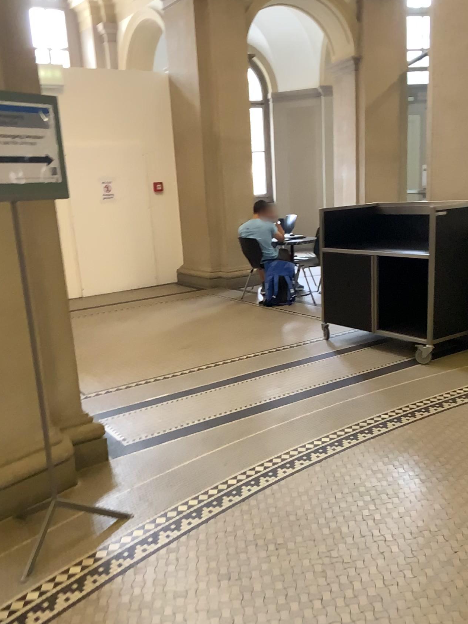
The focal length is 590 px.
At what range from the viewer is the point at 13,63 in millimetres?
2817

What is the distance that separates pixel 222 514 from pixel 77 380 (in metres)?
2.28

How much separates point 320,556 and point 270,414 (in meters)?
1.53

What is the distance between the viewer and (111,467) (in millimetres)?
3149

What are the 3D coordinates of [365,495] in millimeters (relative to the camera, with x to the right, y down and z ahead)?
(603, 843, 2710)

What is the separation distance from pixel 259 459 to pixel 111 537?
935mm

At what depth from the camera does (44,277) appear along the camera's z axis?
300 cm

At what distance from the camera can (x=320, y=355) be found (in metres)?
4.94

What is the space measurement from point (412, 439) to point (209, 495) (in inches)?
47.9

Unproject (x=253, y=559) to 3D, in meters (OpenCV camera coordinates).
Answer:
(0.08, 0.96, 2.29)

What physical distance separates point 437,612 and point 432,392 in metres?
2.17

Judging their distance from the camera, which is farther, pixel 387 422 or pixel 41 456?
pixel 387 422

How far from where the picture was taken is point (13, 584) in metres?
2.23

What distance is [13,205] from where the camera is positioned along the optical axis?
8.92 feet

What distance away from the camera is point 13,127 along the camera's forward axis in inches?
88.9

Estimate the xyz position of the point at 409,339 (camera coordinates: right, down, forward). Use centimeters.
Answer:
(144, 22, 484)

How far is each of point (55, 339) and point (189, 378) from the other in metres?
1.66

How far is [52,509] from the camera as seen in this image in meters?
2.75

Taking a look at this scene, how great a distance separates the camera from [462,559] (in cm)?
222
